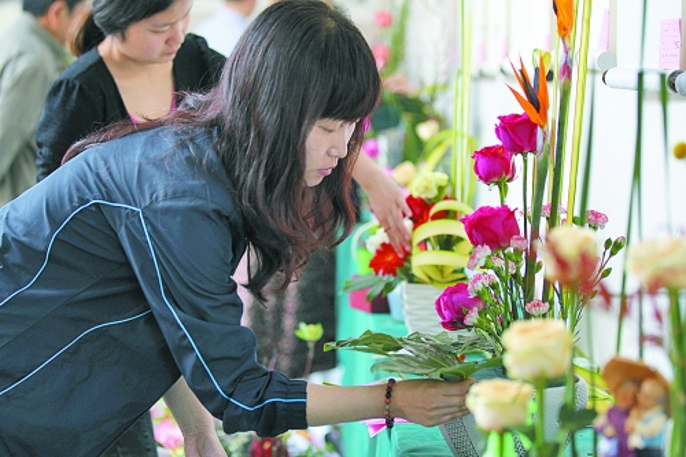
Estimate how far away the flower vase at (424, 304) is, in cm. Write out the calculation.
Endpoints: (421, 283), (421, 332)
True size ≈ 8.5 cm
Apparent size = 332 - 283 = 49 px
Focal length ≈ 1700 px
Distance = focal length × true size / apparent size = 1700 × 8.5 / 49 = 294.9 cm
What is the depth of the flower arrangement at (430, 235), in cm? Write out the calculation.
Endpoints: (425, 170), (426, 285)
True size ≈ 21.4 cm
Apparent size = √((426 - 425)² + (285 - 170)²) = 115 px
Distance = focal length × true size / apparent size = 1700 × 21.4 / 115 = 316.3 cm
